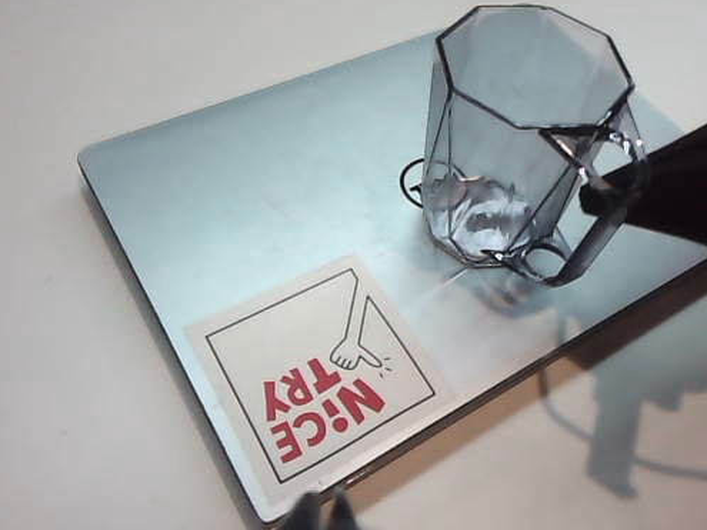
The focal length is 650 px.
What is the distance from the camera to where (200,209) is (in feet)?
1.116

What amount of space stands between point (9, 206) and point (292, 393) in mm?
197

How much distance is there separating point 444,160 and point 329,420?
13.2 centimetres

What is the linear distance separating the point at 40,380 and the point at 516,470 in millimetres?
219

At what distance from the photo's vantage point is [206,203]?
34.3 centimetres

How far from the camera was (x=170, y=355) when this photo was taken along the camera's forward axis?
31.5 centimetres

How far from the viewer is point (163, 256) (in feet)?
1.058

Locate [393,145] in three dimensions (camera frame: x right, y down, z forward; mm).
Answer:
(23, -70, 374)

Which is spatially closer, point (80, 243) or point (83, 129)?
point (80, 243)

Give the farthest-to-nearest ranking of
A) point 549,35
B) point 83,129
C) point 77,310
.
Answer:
point 83,129, point 77,310, point 549,35

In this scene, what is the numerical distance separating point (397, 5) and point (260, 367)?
0.320m

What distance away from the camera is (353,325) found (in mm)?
305

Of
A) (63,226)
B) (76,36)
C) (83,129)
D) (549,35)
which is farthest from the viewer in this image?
(76,36)

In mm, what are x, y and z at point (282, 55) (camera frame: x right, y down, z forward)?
(-49, -144, 446)

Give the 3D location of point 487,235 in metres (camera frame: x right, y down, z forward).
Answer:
(0.070, -0.016, 0.333)

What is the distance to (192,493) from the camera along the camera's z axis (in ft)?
0.916

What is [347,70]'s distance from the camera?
1.342ft

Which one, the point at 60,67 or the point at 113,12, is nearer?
the point at 60,67

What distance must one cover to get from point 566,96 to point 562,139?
0.124ft

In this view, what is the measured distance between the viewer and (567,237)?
33.9 cm

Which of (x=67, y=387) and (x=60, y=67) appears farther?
(x=60, y=67)

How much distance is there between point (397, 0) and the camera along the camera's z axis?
1.604 ft

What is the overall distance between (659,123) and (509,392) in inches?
8.17
